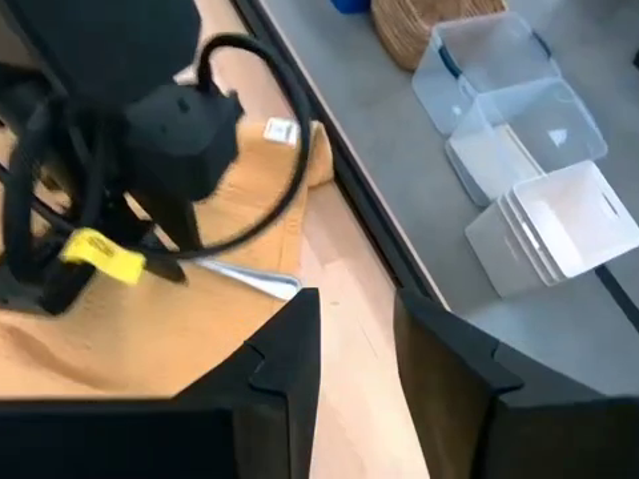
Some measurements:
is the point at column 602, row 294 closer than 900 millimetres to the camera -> No
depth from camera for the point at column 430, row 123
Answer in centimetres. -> ~168.8 centimetres
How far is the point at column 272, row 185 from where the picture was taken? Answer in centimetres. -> ~37.4 centimetres
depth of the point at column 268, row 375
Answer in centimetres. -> ~6.3 centimetres
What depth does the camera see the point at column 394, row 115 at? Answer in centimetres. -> ~165.2 centimetres
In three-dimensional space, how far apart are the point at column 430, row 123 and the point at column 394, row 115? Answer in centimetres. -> ~15.2 centimetres
